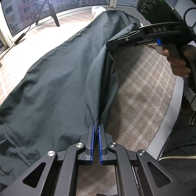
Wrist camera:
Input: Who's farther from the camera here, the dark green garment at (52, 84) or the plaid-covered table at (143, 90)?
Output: plaid-covered table
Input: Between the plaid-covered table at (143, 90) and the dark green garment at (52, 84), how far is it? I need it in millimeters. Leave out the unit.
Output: 254
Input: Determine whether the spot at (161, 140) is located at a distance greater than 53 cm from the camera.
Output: nope
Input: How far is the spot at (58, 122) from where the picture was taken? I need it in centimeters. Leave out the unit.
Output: 17.1
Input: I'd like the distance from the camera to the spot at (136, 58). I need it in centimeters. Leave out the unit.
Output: 29.7
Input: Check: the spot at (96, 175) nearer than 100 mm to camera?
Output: nope
